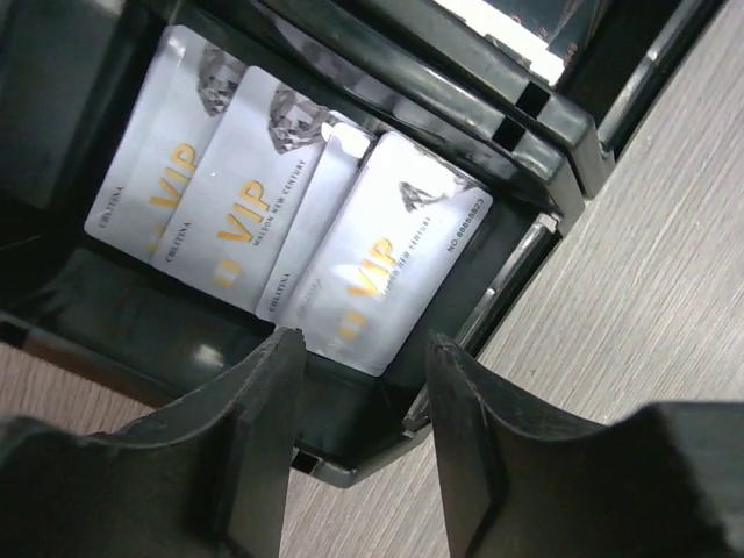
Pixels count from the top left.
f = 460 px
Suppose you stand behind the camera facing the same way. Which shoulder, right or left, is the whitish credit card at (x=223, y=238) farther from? Right
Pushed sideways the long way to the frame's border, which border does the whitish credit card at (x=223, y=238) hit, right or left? Right
